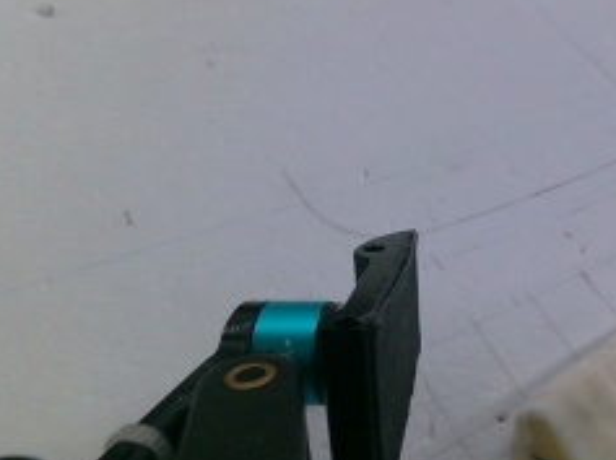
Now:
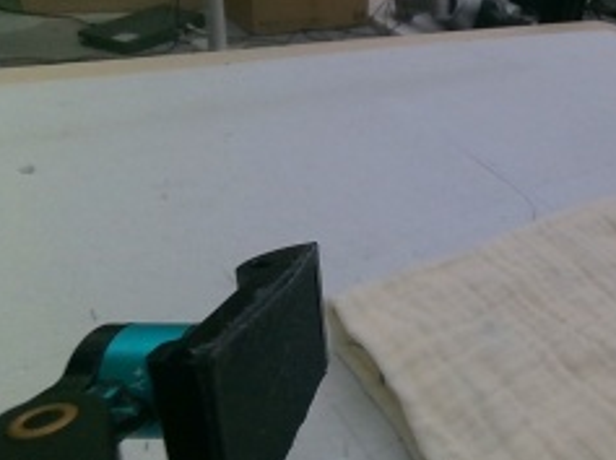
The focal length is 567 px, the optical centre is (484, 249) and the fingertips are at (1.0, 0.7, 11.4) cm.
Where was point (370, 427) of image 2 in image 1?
[464, 407]
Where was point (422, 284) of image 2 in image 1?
[524, 218]
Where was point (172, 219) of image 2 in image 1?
[221, 96]
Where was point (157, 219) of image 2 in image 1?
[203, 95]
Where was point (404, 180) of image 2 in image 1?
[493, 68]
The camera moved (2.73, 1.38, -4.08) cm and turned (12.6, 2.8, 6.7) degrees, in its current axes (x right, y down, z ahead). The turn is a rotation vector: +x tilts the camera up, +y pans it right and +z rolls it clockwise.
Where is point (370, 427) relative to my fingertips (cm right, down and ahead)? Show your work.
Match in image 1: (464, 407)
Lens distortion: small
Corrected for the turn = (464, 407) rotated by (-12.6, -2.8, -6.7) degrees = (461, 556)
Parallax in y = 556 - 427 = 129 px
Pixels from centre = 556 - 249 = 307 px
Depth = (focal length * move down - pixels from centre * move ahead) / parallax = (567 * 1.38 - 307 * (-4.08)) / 129 = (782.46 - (-1252.56)) / 129 = 2035.02 / 129 = 15.8 cm
Right of the camera = (x - centre x) * depth / focal length = (370 - 484) * 15.8 / 567 = -3.2 cm
Down from the camera = (y - centre y) * depth / focal length = (427 - 249) * 15.8 / 567 = 5.0 cm
From the fingertips = (right, down, depth) - fingertips = (-3.2, 5.0, 15.8) - (1.0, 0.7, 11.4) = (-4.2, 4.3, 4.4) cm
Between the fingers? no
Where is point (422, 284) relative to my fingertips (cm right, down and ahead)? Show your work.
Match in image 1: (524, 218)
Lens distortion: small
Corrected for the turn = (524, 218) rotated by (-12.6, -2.8, -6.7) degrees = (500, 340)
Parallax in x = 500 - 422 = 78 px
Pixels from centre = 500 - 484 = 16 px
Depth = (focal length * move right - pixels from centre * move ahead) / parallax = (567 * 2.73 - 16 * (-4.08)) / 78 = (1547.91 - (-65.28)) / 78 = 1613.19 / 78 = 20.7 cm
Right of the camera = (x - centre x) * depth / focal length = (422 - 484) * 20.7 / 567 = -2.3 cm
Down from the camera = (y - centre y) * depth / focal length = (284 - 249) * 20.7 / 567 = 1.3 cm
From the fingertips = (right, down, depth) - fingertips = (-2.3, 1.3, 20.7) - (1.0, 0.7, 11.4) = (-3.3, 0.6, 9.3) cm
Between the fingers? no
